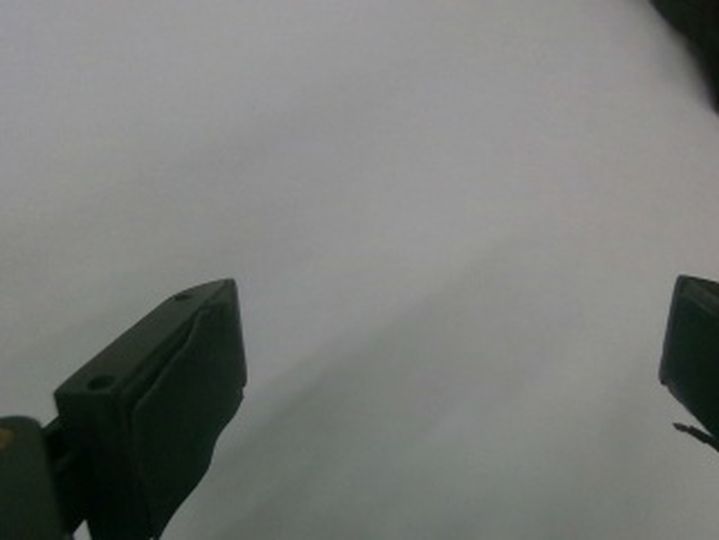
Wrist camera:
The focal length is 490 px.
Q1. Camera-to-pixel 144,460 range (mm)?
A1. 65 mm

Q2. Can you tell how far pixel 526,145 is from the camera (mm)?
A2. 181 mm

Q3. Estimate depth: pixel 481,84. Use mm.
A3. 194 mm

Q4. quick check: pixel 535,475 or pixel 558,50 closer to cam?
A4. Pixel 535,475

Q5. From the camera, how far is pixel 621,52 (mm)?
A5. 214 mm

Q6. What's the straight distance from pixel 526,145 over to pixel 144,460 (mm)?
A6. 165 mm

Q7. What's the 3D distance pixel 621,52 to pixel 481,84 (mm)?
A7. 78 mm

